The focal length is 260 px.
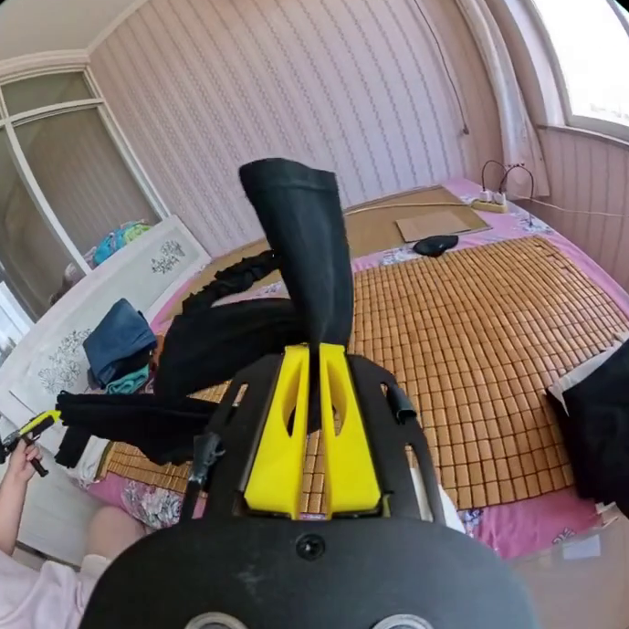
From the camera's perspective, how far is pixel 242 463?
0.062m

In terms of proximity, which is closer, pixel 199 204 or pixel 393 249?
pixel 393 249

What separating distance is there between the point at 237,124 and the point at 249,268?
1.279 metres

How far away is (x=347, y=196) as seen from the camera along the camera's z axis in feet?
6.438

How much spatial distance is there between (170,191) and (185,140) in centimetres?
49.1

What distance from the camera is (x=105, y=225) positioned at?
6.690 feet

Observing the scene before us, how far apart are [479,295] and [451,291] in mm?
94

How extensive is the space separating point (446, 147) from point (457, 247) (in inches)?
50.29

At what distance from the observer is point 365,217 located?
1630 millimetres

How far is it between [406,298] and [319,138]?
160.1 centimetres

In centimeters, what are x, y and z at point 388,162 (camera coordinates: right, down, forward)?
(56.8, -117.7, 177.2)

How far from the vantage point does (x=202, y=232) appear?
225.0 centimetres

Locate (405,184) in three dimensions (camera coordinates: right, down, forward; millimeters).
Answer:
(719, -1037, 1847)

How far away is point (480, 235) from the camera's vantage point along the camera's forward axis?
3.188 ft

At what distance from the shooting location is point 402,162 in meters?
1.749

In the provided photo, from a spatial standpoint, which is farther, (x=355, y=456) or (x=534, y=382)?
(x=534, y=382)

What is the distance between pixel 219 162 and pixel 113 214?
1.248 m

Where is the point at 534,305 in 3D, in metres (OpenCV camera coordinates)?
(0.627, -0.045, 0.579)

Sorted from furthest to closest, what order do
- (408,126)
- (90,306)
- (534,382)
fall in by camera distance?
(408,126)
(90,306)
(534,382)

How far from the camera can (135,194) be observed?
6.402 feet

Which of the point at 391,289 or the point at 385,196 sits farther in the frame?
the point at 385,196

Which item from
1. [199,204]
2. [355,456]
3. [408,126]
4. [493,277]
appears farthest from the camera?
[199,204]

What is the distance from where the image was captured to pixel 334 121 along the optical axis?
64.62 inches
